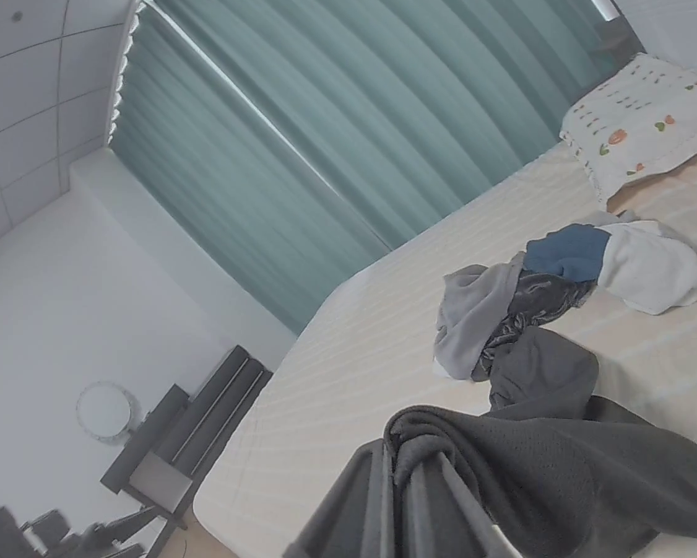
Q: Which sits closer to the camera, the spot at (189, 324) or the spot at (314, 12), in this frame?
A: The spot at (314, 12) is closest.
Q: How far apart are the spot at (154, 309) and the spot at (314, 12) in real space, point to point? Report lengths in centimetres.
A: Looks like 264 centimetres.
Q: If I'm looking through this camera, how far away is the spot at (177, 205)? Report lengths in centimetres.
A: 281 centimetres or so.
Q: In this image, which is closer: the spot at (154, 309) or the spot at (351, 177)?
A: It's the spot at (351, 177).
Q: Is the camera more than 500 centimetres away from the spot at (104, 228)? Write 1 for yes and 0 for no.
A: 0
